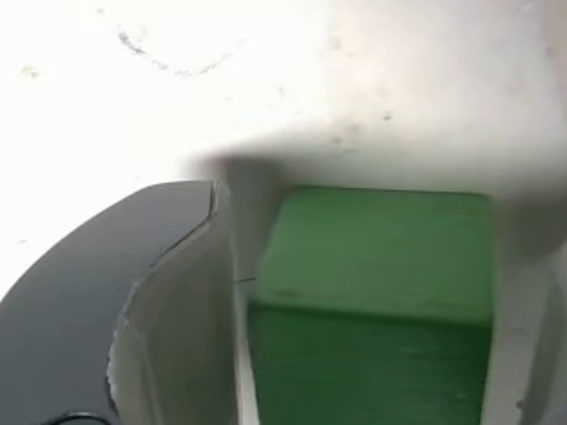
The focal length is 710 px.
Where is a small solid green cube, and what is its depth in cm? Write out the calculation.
Location: (368, 317)
Endpoints: (248, 323), (489, 333)
Span in pixels = √((489 - 248)² + (333 - 323)²) = 241 px
True span ≈ 3.9 cm
Distance from the camera = focal length × true span / span in pixels = 710 × 3.9 / 241 = 11.5 cm
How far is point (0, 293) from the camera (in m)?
0.194
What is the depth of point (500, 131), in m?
0.130
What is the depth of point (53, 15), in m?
0.141
